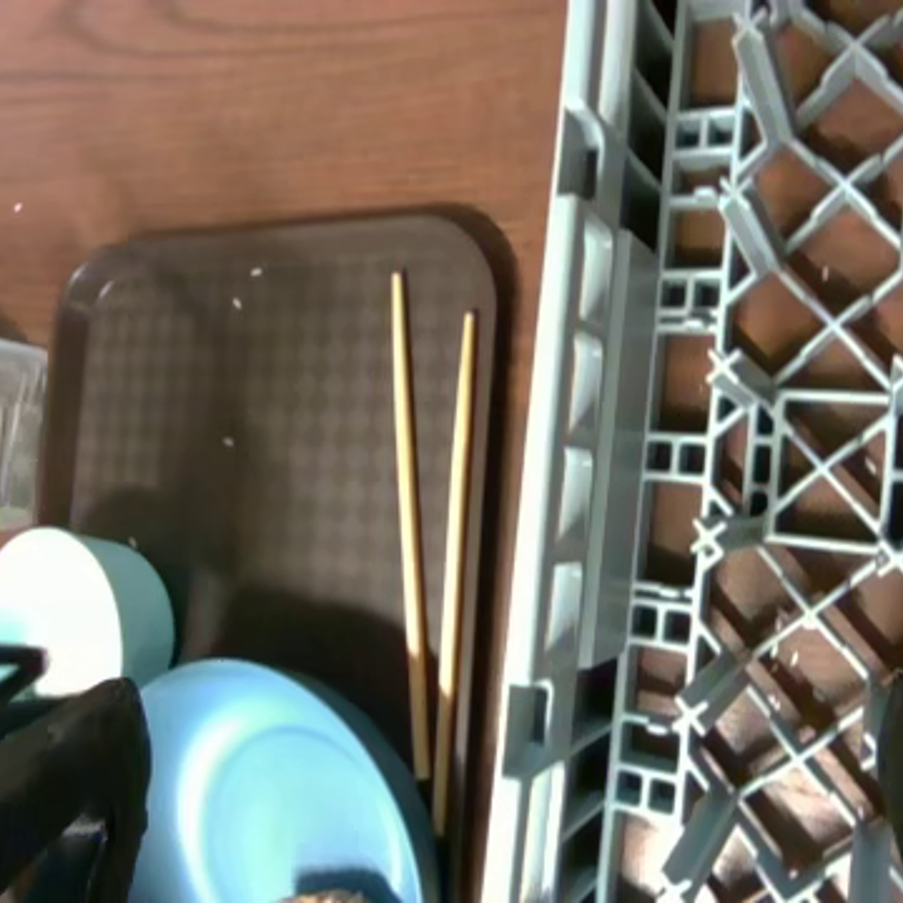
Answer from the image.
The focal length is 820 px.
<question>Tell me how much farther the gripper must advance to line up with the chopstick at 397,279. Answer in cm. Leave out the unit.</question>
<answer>32.1</answer>
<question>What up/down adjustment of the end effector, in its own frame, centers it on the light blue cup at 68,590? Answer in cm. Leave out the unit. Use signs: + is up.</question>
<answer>-18.2</answer>
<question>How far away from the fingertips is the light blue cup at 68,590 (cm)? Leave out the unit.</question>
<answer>42.5</answer>
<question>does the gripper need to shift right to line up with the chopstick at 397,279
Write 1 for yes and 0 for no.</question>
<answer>0</answer>
